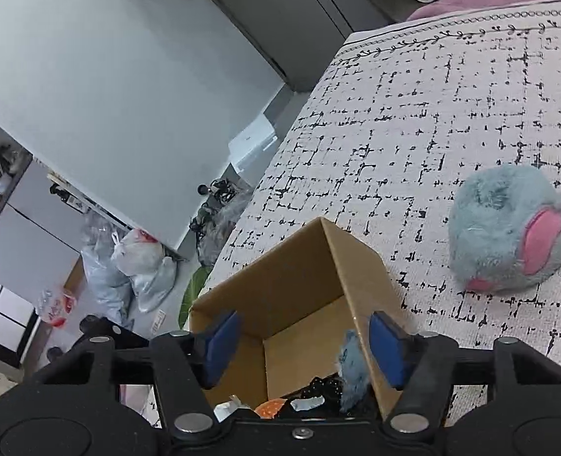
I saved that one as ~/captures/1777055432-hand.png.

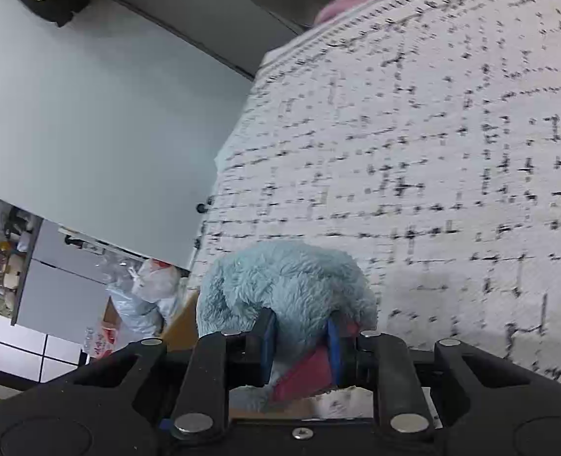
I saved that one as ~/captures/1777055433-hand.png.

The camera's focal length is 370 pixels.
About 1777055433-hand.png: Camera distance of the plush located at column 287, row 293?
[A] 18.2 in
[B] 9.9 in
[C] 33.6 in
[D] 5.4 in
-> [D]
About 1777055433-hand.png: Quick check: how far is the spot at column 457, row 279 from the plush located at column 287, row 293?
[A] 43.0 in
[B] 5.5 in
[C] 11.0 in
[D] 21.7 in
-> [B]
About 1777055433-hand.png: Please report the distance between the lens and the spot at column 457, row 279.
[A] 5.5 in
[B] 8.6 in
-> [B]
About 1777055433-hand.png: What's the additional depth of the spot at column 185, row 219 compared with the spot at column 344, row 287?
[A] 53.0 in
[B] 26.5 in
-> [A]
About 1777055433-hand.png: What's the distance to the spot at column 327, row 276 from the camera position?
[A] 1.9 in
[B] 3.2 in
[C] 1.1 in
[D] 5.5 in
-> [D]
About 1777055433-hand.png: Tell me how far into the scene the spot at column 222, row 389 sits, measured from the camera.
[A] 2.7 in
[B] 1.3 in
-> [A]
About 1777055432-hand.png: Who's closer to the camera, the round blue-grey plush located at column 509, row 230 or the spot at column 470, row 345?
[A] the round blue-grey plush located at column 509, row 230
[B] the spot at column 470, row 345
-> [A]
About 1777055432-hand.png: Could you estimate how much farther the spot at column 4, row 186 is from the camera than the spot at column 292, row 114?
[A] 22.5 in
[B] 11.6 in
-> [B]
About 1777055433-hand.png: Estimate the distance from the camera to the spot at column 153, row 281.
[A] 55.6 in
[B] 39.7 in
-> [A]
